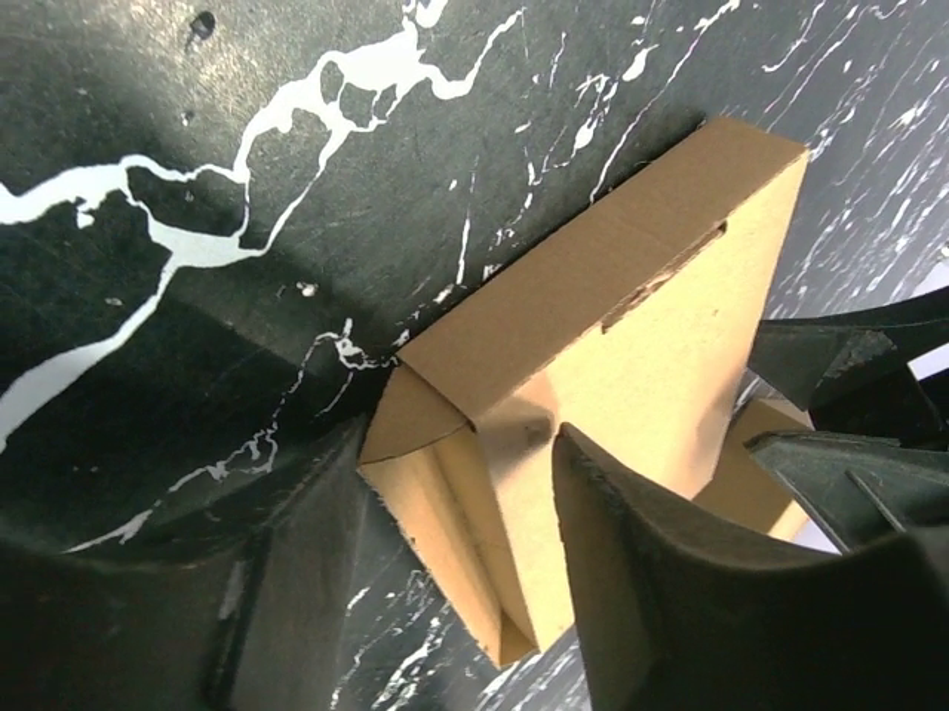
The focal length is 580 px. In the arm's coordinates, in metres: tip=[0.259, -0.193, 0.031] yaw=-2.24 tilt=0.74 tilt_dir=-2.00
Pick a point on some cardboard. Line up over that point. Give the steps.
Cardboard: at (614, 332)
Where the gripper would land: (456, 433)
Offset right in the image: about 0.038 m
Offset up in the image: about 0.023 m
Image right, in the arm's axes = (cos(yaw), sin(yaw)) = (cos(-2.24), sin(-2.24)) = (-0.620, -0.784)
Image up, in the arm's axes = (-sin(yaw), cos(yaw)) = (0.784, -0.620)
Move = offset right * image right + offset up * image up = 0.038 * (-0.620, -0.784) + 0.023 * (0.784, -0.620) = (-0.006, -0.044) m
Goal = tip + move = (0.259, -0.193) + (-0.006, -0.044) = (0.253, -0.237) m
Length of the move = sqrt((-0.006)^2 + (-0.044)^2) = 0.044 m
Lined up already (within 0.02 m)? 0.044 >= 0.02, so no
